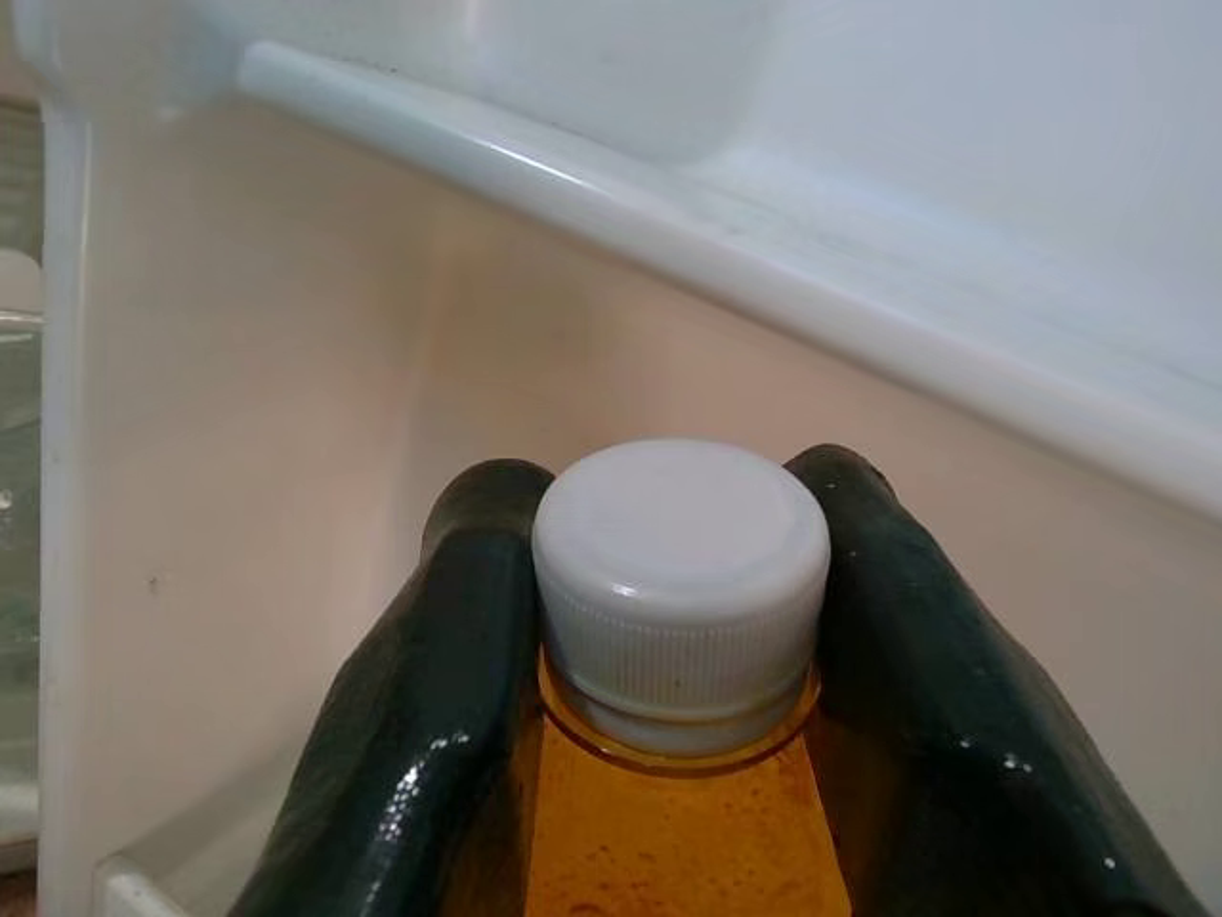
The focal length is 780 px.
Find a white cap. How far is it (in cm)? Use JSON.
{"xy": [680, 549], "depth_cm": 6.7}
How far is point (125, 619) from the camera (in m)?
0.178
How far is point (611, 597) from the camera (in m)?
0.063
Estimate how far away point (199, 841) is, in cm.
22.2
